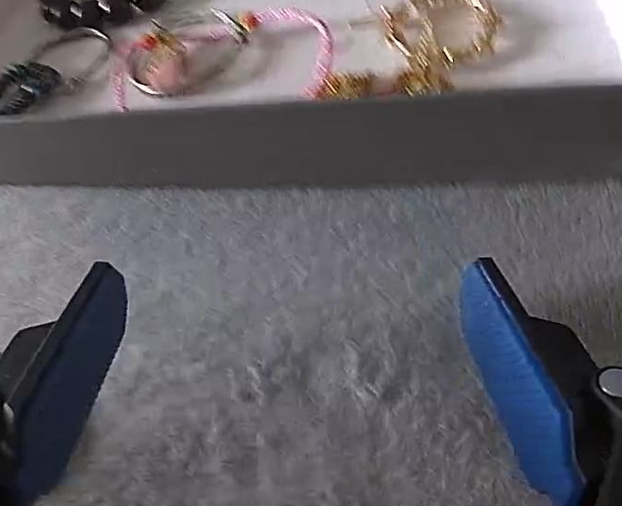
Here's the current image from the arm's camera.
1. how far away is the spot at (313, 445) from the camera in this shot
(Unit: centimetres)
12.4 cm
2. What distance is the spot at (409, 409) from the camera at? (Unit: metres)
0.124 m
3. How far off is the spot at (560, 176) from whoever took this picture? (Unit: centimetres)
14.2 cm
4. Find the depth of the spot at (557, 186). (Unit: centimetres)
14.4 cm
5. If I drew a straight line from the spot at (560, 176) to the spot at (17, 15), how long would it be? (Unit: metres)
0.275 m
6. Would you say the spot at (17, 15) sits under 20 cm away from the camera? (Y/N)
N
